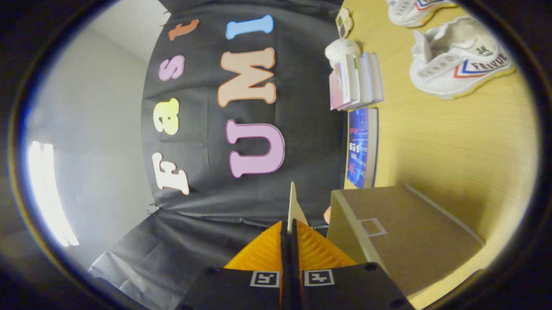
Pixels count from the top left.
Input: Give the depth of the blue book at [362, 147] relative to the camera.
(A) 18.3 inches
(B) 32.1 inches
Output: A
Input: Please compute the straight-line distance between point [266, 195] and point [205, 161].
(A) 16.2 inches
(B) 6.4 inches
(C) 10.2 inches
(D) 4.0 inches
Output: A
Input: What is the depth value of point [194, 157]?
(A) 67.1 inches
(B) 37.2 inches
(C) 121.2 inches
Output: B
Input: What is the distance between point [219, 68] and the blue book at [362, 147], measured point to point?
(A) 16.6 inches
(B) 33.5 inches
(C) 23.6 inches
Output: B
Input: Point [336, 78]: less than 8.4 inches from camera?
(A) Yes
(B) No
Output: B
Input: How far does point [166, 234] lie from the point of view of this shot?
(A) 32.4 inches
(B) 16.7 inches
(C) 62.9 inches
(D) 8.6 inches
Output: A
Input: Estimate, in the real 3D scene, the distance from point [336, 78] to point [193, 201].
(A) 67.4 inches
(B) 43.8 inches
Output: B
